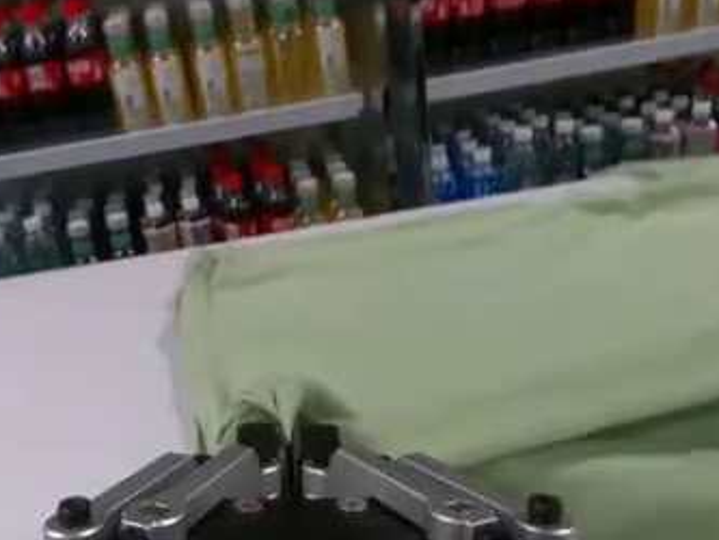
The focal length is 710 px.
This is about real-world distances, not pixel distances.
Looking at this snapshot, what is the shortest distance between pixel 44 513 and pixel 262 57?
106.6cm

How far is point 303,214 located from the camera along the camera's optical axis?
4.361 feet

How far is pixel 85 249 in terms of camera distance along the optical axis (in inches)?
48.90

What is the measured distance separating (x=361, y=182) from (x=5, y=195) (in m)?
0.73

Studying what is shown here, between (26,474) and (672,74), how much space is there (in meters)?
1.60

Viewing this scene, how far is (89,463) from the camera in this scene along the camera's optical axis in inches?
11.14

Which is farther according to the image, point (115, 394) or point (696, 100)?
point (696, 100)

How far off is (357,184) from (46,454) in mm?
1132

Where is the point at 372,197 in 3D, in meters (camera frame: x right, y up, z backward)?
(0.019, 0.135, -1.343)

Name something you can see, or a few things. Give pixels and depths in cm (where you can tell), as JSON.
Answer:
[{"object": "bottle shelf", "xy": [201, 50], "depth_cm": 118.6}, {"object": "shirt", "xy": [588, 309]}]

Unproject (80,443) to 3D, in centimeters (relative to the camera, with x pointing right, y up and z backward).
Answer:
(-12.1, -7.6, -29.4)

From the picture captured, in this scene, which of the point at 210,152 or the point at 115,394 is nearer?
the point at 115,394

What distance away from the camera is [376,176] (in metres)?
1.31

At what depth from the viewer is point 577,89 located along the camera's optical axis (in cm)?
159.1

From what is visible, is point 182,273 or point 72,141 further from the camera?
point 72,141

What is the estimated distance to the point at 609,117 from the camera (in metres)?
1.46

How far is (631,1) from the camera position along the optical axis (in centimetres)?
135.3

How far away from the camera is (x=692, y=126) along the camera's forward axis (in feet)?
4.69
